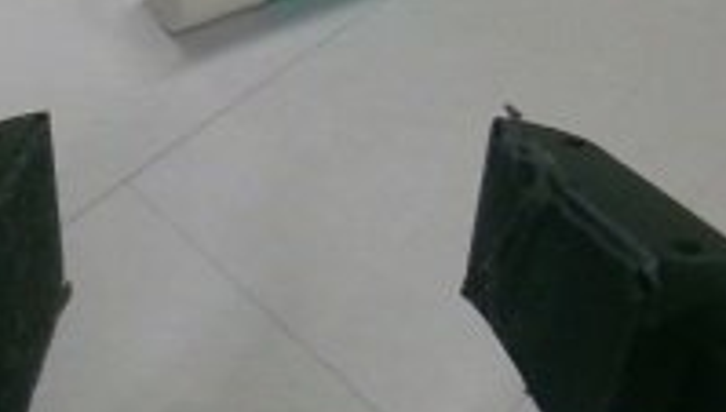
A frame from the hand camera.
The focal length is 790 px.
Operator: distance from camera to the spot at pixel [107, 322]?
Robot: 15.3 cm
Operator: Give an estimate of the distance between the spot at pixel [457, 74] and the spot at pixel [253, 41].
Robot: 5.3 cm
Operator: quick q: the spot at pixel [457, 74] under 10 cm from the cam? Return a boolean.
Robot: False
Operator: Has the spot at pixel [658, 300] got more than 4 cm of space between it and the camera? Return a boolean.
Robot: True
